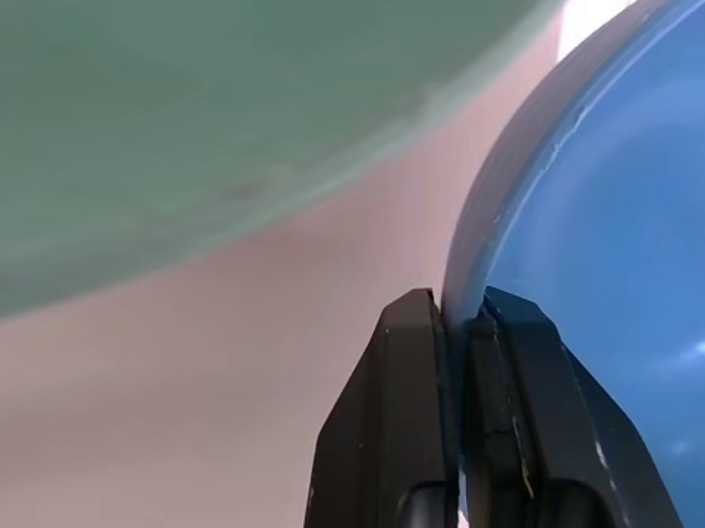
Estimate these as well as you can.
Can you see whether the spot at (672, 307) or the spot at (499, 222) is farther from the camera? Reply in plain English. The spot at (672, 307) is further away.
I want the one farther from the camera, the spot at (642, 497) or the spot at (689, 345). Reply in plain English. I'd go with the spot at (689, 345).
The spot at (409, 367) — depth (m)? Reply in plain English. Around 0.069 meters.
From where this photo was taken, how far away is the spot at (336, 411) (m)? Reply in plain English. The depth is 0.070 meters.
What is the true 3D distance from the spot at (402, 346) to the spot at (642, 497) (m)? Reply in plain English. It comes to 0.031 meters.
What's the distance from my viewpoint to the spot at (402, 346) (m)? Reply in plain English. It's about 0.072 meters away.
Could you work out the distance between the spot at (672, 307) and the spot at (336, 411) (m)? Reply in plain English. Close to 0.097 meters.
